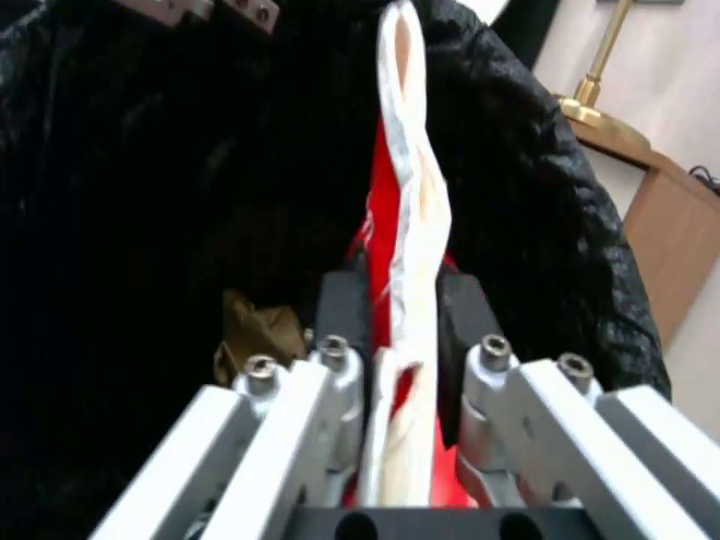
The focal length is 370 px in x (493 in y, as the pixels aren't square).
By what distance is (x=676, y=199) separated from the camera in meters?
0.471

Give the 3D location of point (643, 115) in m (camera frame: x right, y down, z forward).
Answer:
(0.559, -0.233, 0.716)

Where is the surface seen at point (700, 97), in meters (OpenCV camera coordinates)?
(0.601, -0.232, 0.643)

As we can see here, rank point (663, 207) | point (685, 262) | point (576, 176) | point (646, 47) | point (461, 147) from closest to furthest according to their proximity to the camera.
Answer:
point (576, 176), point (461, 147), point (663, 207), point (685, 262), point (646, 47)

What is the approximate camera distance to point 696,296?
622 millimetres

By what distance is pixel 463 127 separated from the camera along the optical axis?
0.190 m

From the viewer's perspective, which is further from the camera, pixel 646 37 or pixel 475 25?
pixel 646 37

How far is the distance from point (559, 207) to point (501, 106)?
45 millimetres

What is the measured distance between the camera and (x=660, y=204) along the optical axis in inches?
18.05

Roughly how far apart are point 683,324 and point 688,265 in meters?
0.127

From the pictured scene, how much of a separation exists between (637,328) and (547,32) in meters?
0.960

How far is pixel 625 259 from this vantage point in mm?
146

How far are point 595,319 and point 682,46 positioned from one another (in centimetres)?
78.6

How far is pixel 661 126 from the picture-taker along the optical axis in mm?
691

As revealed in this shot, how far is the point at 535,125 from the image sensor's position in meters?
0.170

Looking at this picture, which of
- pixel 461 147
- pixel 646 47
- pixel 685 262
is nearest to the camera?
pixel 461 147

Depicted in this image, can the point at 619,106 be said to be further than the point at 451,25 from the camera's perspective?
Yes

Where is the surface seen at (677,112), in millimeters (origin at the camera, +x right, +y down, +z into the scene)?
(584, -221, 669)

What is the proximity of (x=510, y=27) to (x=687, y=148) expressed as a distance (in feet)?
1.463

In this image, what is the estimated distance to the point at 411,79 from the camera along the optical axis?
0.117m

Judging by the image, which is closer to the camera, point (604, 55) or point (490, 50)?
point (490, 50)

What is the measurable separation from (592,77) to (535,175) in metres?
0.586

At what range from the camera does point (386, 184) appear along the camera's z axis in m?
0.120
